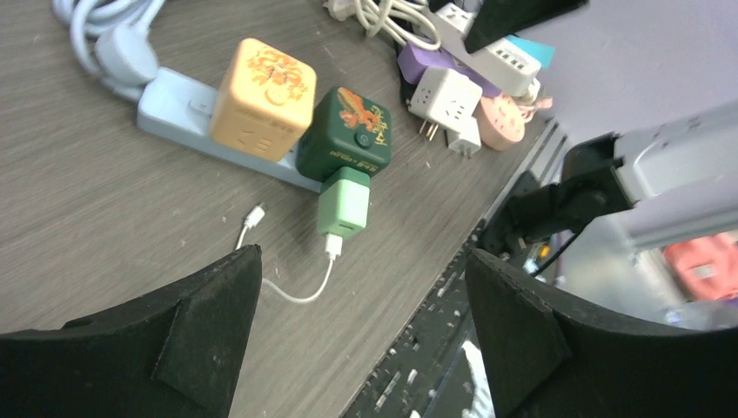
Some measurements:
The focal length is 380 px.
Of the pale blue power strip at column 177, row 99 and the dark green cube at column 346, row 138, which is closer to the fingertips on the gripper? dark green cube
To put the light green plug where the pale blue power strip is, should it go right or left in the photo? left
Picture-wise, does getting the pale blue power strip to the light green plug require moving it down or up? down
